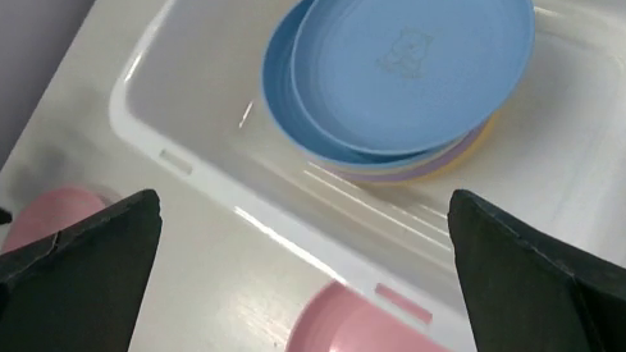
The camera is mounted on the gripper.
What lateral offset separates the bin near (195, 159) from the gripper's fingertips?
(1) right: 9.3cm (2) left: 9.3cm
2
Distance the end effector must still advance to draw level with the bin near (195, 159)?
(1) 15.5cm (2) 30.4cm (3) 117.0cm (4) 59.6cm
1
